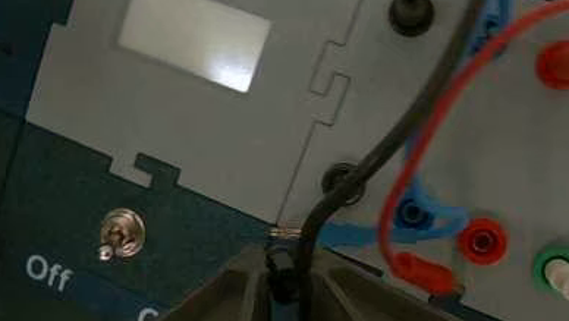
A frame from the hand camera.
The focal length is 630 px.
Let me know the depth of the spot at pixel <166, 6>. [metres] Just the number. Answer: 0.207
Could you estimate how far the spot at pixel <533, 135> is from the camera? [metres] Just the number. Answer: 0.190
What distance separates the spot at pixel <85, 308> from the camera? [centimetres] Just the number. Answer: 22.3
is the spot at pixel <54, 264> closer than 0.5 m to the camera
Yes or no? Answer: Yes.
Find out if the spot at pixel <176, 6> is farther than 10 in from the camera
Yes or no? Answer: No.
